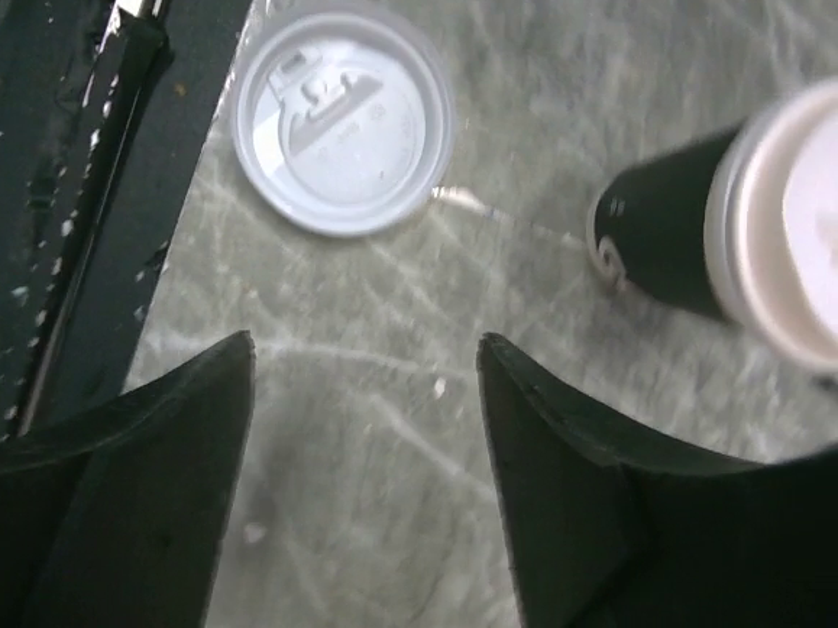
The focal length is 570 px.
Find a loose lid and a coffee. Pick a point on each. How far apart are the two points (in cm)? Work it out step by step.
Loose lid: pixel (340, 122), depth: about 24.3 cm
Coffee: pixel (724, 223), depth: about 16.5 cm
Difference across the image: about 12.9 cm
Depth difference = 24.3 - 16.5 = 7.8 cm
Straight-line distance = sqrt(difference across the image^2 + depth difference^2) = sqrt(12.9^2 + 7.8^2) = 15.1 cm
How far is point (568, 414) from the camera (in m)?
0.092
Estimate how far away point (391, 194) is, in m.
0.249
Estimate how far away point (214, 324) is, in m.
0.247
